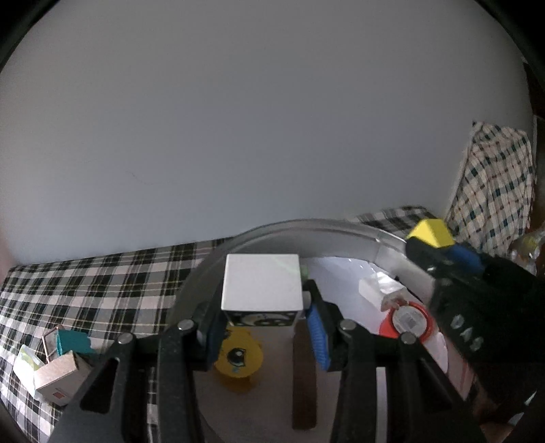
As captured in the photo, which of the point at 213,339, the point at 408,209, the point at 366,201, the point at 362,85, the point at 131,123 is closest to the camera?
the point at 213,339

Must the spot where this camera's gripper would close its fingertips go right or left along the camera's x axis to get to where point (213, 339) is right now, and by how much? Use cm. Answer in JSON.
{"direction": "left", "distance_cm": 2.2}

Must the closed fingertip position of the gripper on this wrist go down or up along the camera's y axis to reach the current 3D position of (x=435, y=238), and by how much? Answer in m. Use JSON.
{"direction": "up", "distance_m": 0.032}

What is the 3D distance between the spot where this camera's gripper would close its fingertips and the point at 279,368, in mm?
86

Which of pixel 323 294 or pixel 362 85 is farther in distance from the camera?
pixel 362 85

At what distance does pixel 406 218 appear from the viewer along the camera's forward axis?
15.08 inches

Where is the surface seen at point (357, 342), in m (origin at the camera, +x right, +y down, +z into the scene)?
(0.034, 0.041, 0.066)

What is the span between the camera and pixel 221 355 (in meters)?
0.133

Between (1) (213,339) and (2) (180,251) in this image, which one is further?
(2) (180,251)

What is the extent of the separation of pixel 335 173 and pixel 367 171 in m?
0.072

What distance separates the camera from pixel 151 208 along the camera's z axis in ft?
0.948

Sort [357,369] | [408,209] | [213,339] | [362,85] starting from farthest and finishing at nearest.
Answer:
[408,209] > [362,85] > [213,339] > [357,369]

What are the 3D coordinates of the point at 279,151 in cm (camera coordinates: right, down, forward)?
(1.9, -12.2, 29.0)

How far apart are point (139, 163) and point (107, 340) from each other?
0.790 ft

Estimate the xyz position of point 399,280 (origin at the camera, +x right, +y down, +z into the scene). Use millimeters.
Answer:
(170, 60, 222)

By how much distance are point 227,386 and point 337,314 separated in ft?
0.396

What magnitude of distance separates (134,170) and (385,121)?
1.399 ft

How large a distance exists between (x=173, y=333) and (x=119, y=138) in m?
0.290

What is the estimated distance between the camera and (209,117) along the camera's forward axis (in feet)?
0.797

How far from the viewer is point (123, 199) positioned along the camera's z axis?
26.9cm

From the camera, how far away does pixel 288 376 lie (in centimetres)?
14.6

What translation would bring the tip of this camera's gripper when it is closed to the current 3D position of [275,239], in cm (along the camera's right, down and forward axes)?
(1.1, -2.8, 11.8)

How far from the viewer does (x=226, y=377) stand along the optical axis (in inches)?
5.18

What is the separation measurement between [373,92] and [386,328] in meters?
0.350

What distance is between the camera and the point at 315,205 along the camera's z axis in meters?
0.354

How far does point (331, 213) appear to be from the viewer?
0.371 m

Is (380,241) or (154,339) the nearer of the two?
(154,339)
